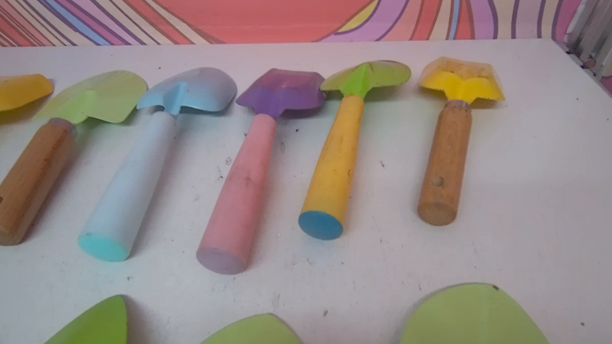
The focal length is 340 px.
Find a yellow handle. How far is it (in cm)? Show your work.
Location: (328, 197)
Opposite edges: (318, 161), (353, 171)
Apparent span = √((353 - 318)² + (171 - 161)²) = 36 px
Actual span ≈ 2.1 cm
Distance from the camera = focal length × actual span / apparent span = 340 × 2.1 / 36 = 19.8 cm
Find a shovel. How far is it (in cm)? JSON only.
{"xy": [102, 97], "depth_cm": 26.9}
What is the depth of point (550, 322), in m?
0.16
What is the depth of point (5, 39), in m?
0.40
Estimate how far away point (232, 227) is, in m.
0.17
